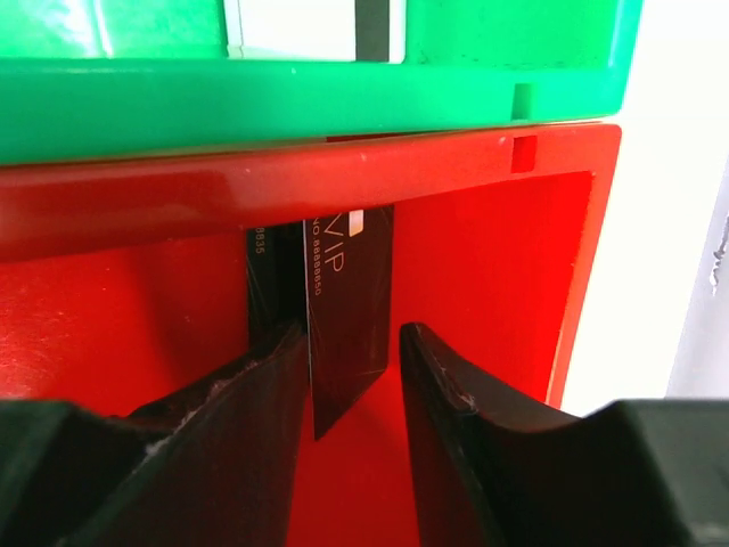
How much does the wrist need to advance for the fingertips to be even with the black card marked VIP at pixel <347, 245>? 15 mm forward.
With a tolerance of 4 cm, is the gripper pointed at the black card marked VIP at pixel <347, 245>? yep
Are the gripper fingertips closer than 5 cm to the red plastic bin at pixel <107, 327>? nope
